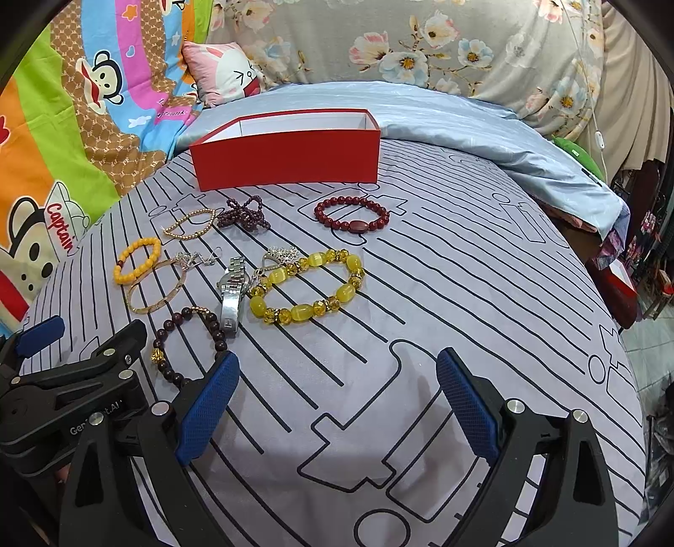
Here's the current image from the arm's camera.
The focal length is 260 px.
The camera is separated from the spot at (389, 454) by 103 millimeters.
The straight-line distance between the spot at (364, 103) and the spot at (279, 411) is 751 millimeters.
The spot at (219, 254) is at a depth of 207 millimeters.
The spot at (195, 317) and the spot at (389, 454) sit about 147 millimeters from each other.
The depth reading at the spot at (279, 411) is 120 millimeters.
